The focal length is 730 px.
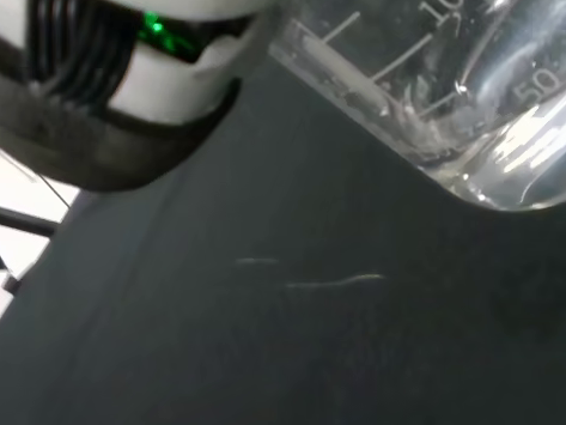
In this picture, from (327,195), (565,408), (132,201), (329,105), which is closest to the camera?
(565,408)

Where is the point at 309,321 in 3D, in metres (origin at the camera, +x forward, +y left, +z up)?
(0.277, -0.010, -0.041)

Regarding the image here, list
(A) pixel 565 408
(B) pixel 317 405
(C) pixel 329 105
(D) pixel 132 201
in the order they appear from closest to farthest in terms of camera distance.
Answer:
(A) pixel 565 408
(B) pixel 317 405
(C) pixel 329 105
(D) pixel 132 201

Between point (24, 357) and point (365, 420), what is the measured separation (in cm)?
37.1

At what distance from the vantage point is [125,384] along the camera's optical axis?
36.7cm

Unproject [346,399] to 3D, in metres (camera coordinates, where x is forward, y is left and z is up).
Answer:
(0.233, -0.020, -0.059)

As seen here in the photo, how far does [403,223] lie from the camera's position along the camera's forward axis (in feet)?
0.893

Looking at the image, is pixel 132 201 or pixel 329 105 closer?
pixel 329 105

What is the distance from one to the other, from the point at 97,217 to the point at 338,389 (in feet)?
1.424

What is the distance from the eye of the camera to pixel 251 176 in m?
0.418

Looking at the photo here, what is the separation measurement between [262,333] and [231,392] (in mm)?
26

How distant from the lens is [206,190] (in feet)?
1.515

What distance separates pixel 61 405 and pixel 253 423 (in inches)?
7.48

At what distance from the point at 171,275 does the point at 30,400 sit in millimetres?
132

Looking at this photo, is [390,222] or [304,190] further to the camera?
[304,190]

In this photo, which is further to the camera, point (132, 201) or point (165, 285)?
point (132, 201)

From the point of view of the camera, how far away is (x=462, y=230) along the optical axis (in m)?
0.244

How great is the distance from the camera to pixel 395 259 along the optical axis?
0.262 m

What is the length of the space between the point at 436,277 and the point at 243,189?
7.64 inches

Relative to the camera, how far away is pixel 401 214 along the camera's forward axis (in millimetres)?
276

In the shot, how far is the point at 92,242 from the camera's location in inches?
23.18

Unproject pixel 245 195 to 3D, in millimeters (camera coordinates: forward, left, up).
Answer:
(406, 21, 9)

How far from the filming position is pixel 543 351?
0.189 m
